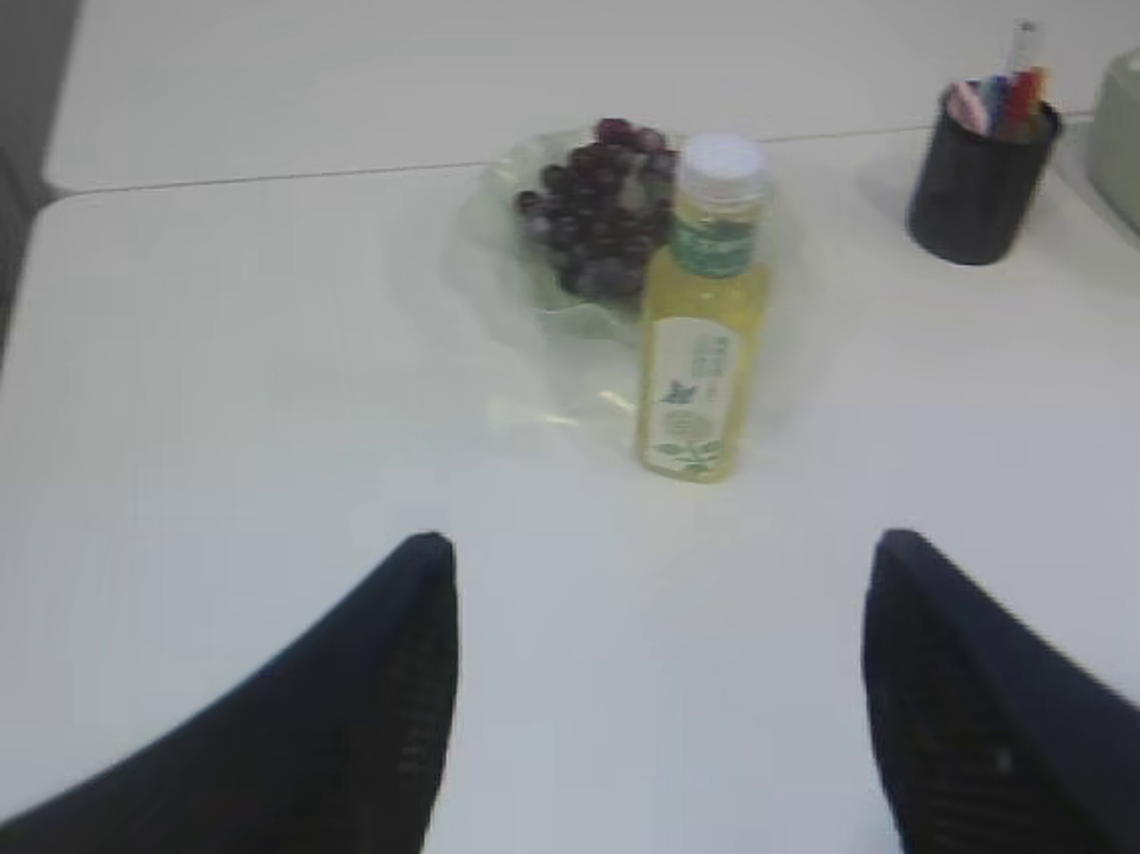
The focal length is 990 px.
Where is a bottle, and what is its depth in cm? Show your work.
Location: (708, 282)
Opposite edges: (646, 297), (761, 316)
Size in the image = sqrt((761 - 646)^2 + (316 - 297)^2) = 117 px
Actual size ≈ 5.7 cm
Distance from the camera = focal length * actual size / size in the image = 990 * 5.7 / 117 = 48.2 cm
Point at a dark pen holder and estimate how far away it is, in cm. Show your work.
Location: (976, 185)
Opposite edges: (925, 161), (1031, 192)
Size in the image = sqrt((1031 - 925)^2 + (192 - 161)^2) = 110 px
Actual size ≈ 7.5 cm
Distance from the camera = focal length * actual size / size in the image = 990 * 7.5 / 110 = 67.5 cm
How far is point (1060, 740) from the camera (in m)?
0.075
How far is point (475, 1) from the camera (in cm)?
96.5
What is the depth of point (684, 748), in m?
0.458
